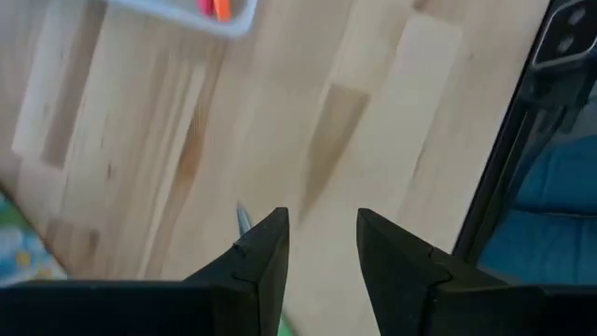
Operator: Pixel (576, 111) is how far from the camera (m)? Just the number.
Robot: 0.207
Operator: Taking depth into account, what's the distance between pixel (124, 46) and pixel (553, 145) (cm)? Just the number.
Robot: 33.9
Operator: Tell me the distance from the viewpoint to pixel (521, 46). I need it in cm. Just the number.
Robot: 23.2
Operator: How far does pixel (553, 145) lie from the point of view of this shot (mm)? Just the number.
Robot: 228
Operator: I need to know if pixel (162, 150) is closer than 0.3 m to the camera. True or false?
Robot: true
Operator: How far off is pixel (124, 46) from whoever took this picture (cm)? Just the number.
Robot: 23.3
